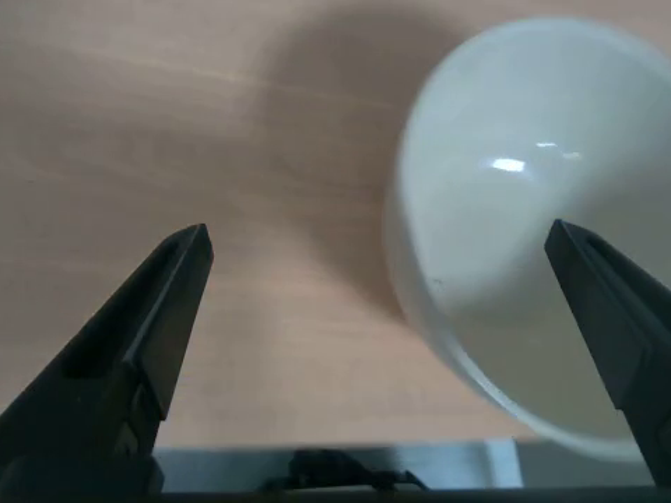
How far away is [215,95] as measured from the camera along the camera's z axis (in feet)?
0.519

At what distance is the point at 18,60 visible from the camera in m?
0.144

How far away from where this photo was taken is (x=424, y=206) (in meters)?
0.174

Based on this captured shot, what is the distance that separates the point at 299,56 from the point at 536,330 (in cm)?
13.8

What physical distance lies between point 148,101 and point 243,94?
0.103 feet

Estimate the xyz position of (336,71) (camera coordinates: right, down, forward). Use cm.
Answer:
(0.0, -6.9, 17.4)

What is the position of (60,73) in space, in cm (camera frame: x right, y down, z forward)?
(-8.8, -5.7, 14.7)

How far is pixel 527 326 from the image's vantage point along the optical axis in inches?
6.88

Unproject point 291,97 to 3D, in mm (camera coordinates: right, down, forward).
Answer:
(-16, -56, 166)

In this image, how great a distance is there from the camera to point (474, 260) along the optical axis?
0.176 m

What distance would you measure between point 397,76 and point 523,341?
11.5 cm

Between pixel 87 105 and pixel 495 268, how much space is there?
15.7 centimetres

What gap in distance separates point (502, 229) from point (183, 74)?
13.2 cm

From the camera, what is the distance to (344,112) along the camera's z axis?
0.562 ft

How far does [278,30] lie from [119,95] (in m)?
0.062

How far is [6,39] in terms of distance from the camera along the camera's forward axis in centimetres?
14.3

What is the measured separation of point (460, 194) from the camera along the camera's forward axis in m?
0.177

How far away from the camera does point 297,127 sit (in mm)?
165
